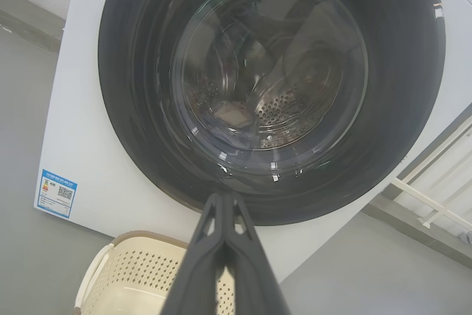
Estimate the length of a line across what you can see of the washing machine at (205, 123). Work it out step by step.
Real span ≈ 66.2 cm
Edge pixels: (46, 123), (449, 123)
Span in the image = 449 − 46 = 403 px
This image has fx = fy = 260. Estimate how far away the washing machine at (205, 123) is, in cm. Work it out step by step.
Depth = focal length × real span / span in the image = 260 × 66.2 / 403 = 42.7 cm
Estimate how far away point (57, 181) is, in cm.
49.1
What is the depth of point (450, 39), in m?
0.353
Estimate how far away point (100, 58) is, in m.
0.350
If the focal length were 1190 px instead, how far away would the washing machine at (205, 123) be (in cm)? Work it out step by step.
Depth = focal length × real span / span in the image = 1190 × 66.2 / 403 = 195.5 cm
